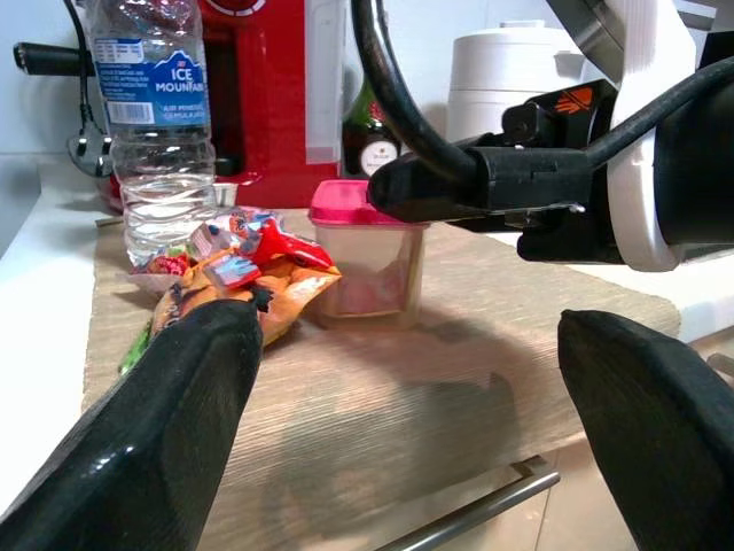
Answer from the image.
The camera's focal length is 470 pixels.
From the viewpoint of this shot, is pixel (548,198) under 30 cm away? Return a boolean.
True

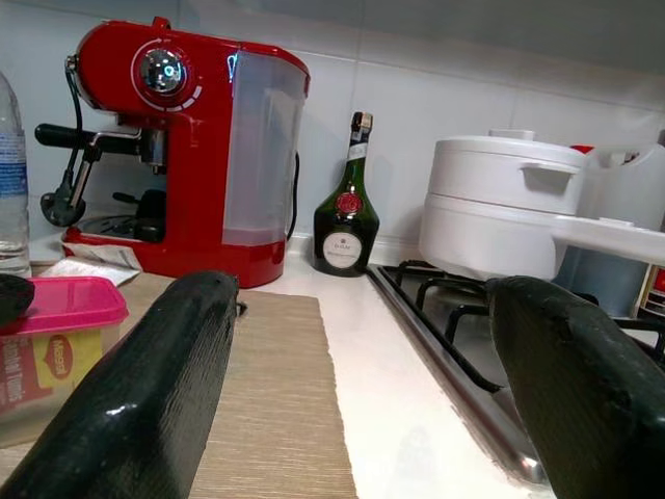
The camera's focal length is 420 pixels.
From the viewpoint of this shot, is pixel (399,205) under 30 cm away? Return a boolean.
False

